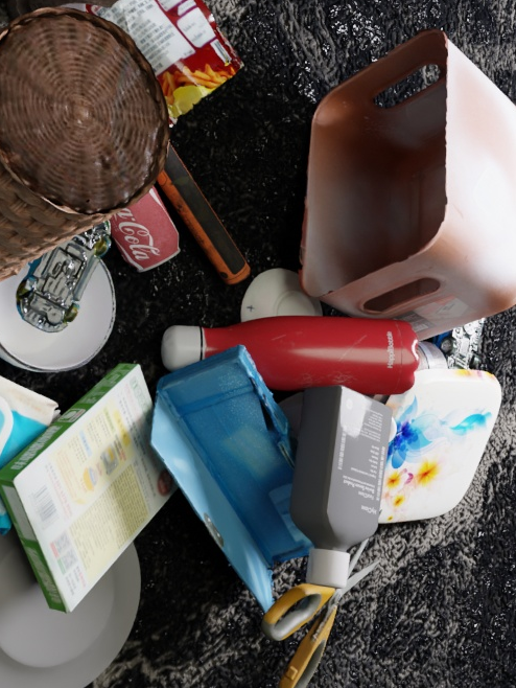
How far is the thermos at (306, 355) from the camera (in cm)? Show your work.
Opposite edges: (160, 347), (420, 358)
Real size parallel to the image plane: about 24.4 cm
Apparent size = sqrt((420 - 160)^2 + (358 - 347)^2) = 260 px
Focal length: about 960 px
Distance = focal length * real size / apparent size = 960 * 24.4 / 260 = 90.1 cm
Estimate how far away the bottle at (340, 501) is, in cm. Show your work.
Opposite edges: (351, 389), (322, 585)
Real size parallel to the image plane: about 18.0 cm
Apparent size = sqrt((351 - 322)^2 + (585 - 389)^2) = 198 px
Distance = focal length * real size / apparent size = 960 * 18.0 / 198 = 87.3 cm
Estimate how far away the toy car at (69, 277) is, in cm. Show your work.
Opposite edges: (105, 222), (52, 333)
Real size parallel to the image plane: about 9.5 cm
Apparent size = sqrt((105 - 52)^2 + (333 - 222)^2) = 123 px
Distance = focal length * real size / apparent size = 960 * 9.5 / 123 = 74.1 cm
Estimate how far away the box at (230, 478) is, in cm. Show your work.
Opposite edges: (184, 367), (297, 558)
Real size parallel to the image plane: about 20.0 cm
Apparent size = sqrt((297 - 184)^2 + (558 - 367)^2) = 222 px
Distance = focal length * real size / apparent size = 960 * 20.0 / 222 = 86.5 cm
